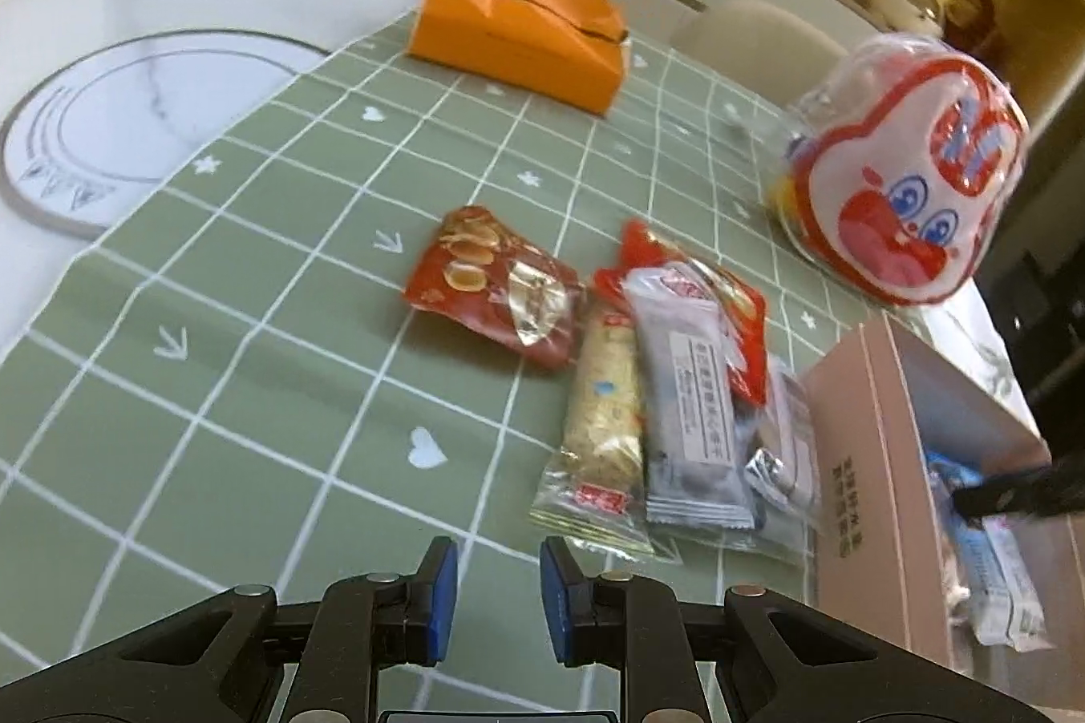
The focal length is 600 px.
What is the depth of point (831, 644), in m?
0.074
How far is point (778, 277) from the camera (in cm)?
36.2
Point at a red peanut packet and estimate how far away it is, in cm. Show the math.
Pixel: (494, 286)
Edge pixels: (426, 247), (578, 318)
Size in the image = sqrt((578 - 426)^2 + (318 - 247)^2) = 168 px
Real size ≈ 7.2 cm
Depth = focal length * real size / size in the image = 600 * 7.2 / 168 = 25.7 cm
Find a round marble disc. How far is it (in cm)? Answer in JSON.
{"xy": [133, 126], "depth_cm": 25.8}
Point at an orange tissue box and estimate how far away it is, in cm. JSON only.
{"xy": [522, 34], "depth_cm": 35.0}
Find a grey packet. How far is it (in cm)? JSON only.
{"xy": [690, 422], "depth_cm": 21.7}
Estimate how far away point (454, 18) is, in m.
0.340
